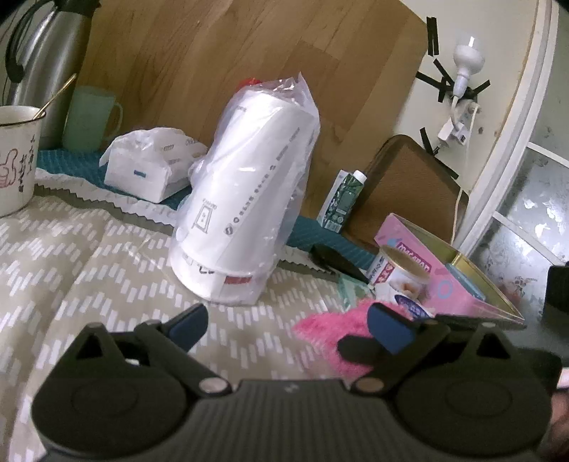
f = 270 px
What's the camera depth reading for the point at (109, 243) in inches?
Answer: About 7.2 inches.
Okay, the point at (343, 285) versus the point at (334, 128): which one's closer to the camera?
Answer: The point at (343, 285).
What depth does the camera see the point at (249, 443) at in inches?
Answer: About 1.5 inches.
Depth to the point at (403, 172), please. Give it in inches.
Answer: About 22.0 inches.
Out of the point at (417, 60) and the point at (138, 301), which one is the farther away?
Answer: The point at (417, 60).
